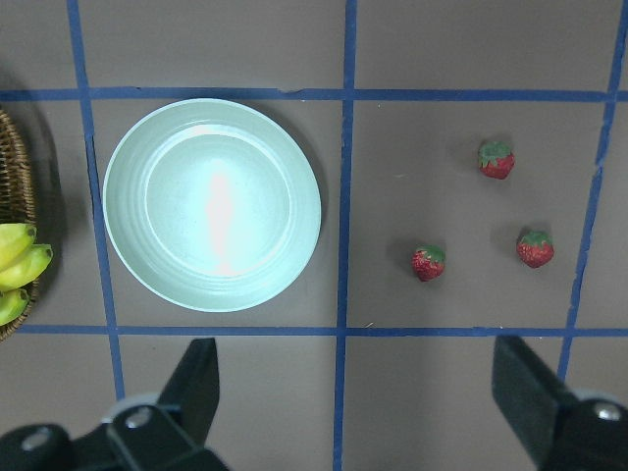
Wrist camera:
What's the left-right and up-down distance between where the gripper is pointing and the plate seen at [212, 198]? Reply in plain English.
The end effector points straight at the plate after shifting 12.1 centimeters to the left and 1.4 centimeters up.

